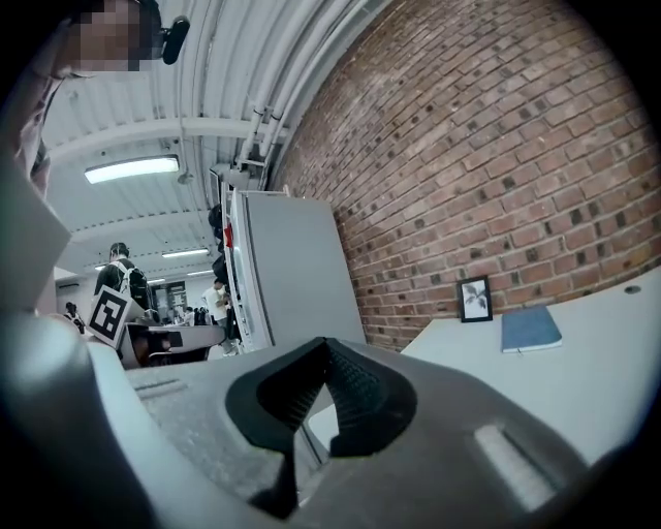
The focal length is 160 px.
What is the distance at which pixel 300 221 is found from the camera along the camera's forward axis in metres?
0.77

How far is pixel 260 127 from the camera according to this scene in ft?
3.85

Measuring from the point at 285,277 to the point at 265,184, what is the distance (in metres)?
1.92

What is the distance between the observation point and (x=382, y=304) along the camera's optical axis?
788 millimetres

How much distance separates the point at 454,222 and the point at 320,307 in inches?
25.89

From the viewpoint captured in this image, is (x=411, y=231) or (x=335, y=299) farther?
(x=335, y=299)

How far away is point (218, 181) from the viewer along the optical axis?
1652mm

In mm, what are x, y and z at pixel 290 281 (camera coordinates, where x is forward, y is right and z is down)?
(673, -159, 78)

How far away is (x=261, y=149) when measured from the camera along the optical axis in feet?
4.42

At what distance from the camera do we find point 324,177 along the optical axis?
40.42 inches

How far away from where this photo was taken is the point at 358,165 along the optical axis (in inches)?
30.33

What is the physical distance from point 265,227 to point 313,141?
3.046 feet

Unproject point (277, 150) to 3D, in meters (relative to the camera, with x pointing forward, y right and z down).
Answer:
(1.600, -0.598, -1.366)

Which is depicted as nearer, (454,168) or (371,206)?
(454,168)

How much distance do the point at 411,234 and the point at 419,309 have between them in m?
0.33

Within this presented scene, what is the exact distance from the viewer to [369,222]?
31.07 inches

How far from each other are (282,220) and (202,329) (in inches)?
24.91

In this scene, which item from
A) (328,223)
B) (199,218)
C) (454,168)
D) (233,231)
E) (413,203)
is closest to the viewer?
(454,168)

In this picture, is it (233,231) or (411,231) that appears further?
(233,231)

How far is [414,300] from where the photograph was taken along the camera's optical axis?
0.64 meters

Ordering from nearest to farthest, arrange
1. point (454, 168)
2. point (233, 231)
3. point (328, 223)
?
point (454, 168) < point (233, 231) < point (328, 223)

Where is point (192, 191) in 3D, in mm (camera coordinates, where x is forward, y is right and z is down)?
(1951, -2185, -1174)

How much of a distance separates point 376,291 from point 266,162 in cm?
176.5
